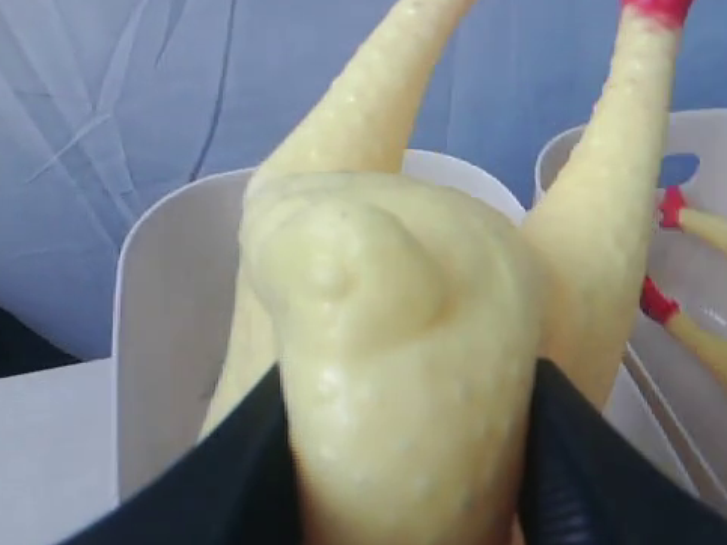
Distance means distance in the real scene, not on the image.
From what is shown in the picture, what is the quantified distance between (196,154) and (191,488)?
48.3 cm

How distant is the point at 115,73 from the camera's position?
1.586 ft

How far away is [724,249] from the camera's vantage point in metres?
0.353

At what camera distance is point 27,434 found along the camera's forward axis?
41.6 centimetres

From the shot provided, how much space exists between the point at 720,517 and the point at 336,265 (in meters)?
0.052

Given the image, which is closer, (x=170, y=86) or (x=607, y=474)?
(x=607, y=474)

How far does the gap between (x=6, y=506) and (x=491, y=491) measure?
0.357 metres

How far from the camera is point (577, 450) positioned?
0.287 ft

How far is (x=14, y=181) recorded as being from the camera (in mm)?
543

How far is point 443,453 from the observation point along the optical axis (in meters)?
0.094

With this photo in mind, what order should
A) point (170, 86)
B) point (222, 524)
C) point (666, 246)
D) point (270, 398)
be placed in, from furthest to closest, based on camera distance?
point (170, 86)
point (666, 246)
point (270, 398)
point (222, 524)

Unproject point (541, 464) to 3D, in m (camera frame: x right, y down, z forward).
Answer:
(0.023, 0.025, 0.099)

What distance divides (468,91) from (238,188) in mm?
269

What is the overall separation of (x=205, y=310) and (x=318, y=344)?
0.925 feet

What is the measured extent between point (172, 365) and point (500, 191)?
166mm

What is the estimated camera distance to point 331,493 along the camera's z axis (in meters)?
0.095

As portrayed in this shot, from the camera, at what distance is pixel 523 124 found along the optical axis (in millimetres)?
597

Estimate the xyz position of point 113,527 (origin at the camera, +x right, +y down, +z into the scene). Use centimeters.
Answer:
(-2.4, 2.4, 7.5)

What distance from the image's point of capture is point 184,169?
550 mm

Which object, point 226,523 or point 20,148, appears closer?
point 226,523

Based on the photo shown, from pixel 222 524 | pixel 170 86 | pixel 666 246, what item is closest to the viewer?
pixel 222 524

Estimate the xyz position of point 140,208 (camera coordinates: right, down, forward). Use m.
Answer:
(-0.169, -0.049, 0.574)

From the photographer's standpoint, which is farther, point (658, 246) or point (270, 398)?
point (658, 246)
